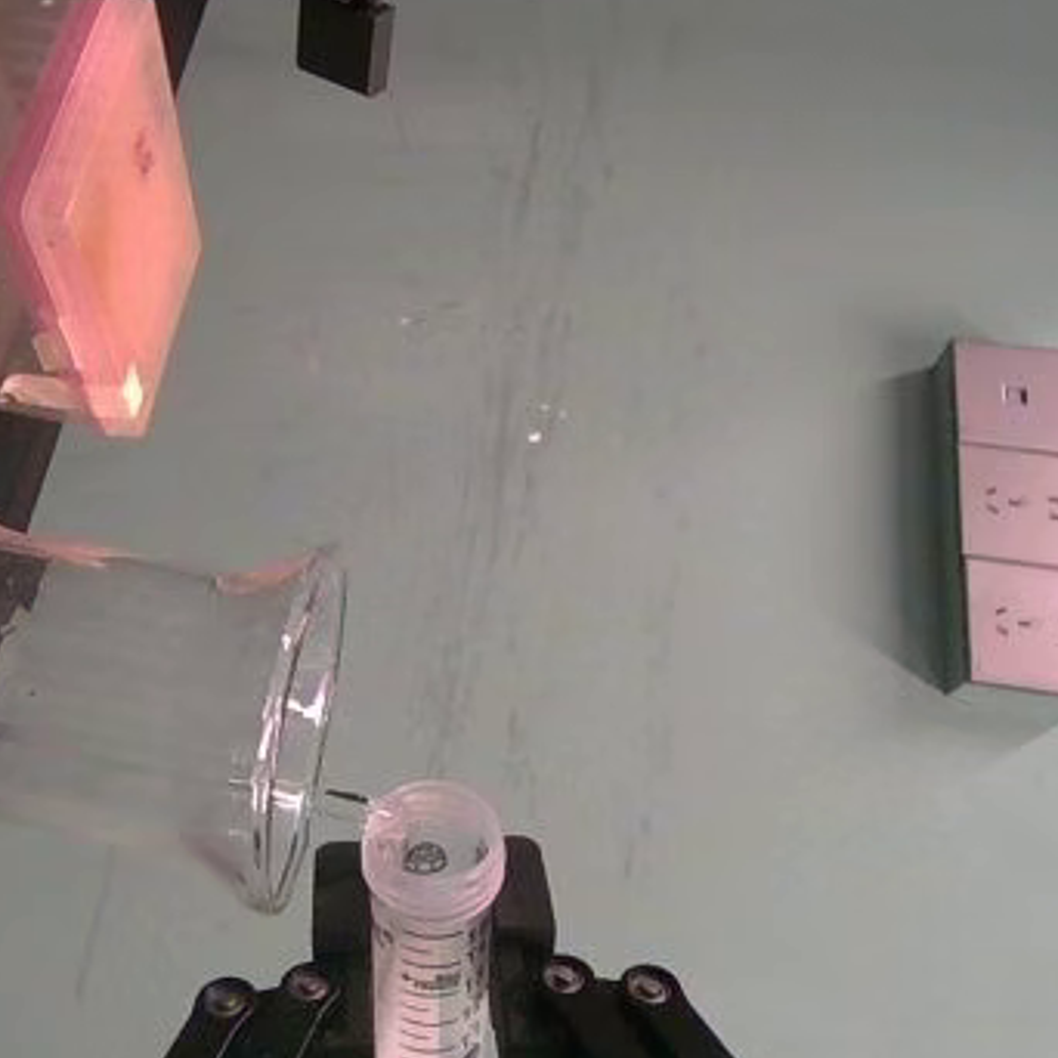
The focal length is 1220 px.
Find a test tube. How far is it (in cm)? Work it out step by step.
Location: (434, 852)
Opposite edges: (372, 951), (487, 951)
Apparent span = 487 - 372 = 115 px
Actual span ≈ 1.4 cm
Depth = focal length · actual span / apparent span = 1220 · 1.4 / 115 = 14.9 cm
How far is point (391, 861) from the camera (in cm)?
14.5
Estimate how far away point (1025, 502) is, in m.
0.784
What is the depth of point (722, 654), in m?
0.774
